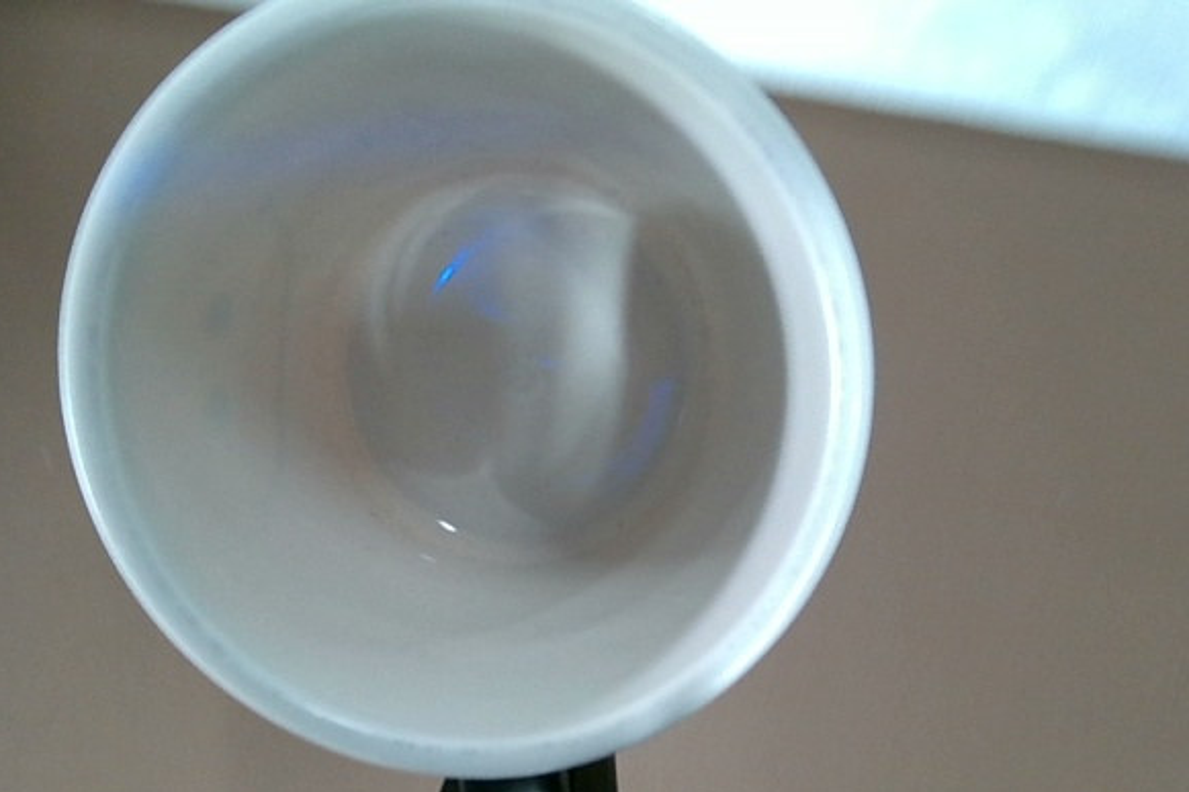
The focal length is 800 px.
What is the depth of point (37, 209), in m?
0.193
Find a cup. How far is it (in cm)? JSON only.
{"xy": [467, 383], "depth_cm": 17.0}
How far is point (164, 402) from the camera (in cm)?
9.7
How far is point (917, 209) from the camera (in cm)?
22.6
